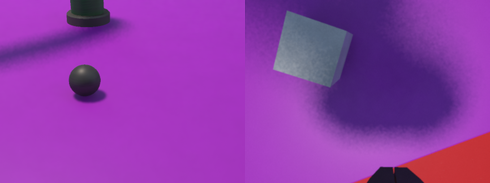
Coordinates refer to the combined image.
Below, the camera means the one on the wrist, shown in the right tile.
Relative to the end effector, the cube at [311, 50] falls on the left.
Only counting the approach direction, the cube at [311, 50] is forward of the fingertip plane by 2.0 cm.
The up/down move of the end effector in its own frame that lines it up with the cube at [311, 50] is 6.8 cm up.
